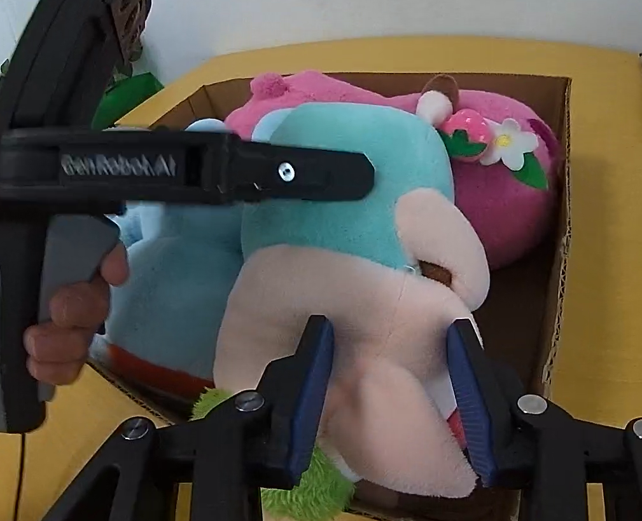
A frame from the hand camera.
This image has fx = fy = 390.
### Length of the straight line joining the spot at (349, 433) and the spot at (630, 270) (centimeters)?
Around 24.1 centimeters, point to point.

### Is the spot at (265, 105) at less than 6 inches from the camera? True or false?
false

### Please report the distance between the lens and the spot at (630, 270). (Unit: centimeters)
The camera is 22.0 centimeters from the spot at (630, 270).

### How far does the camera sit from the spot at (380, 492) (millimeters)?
About 173 millimeters.

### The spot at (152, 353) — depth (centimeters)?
The depth is 19.0 centimeters.

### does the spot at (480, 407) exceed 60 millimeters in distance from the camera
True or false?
true

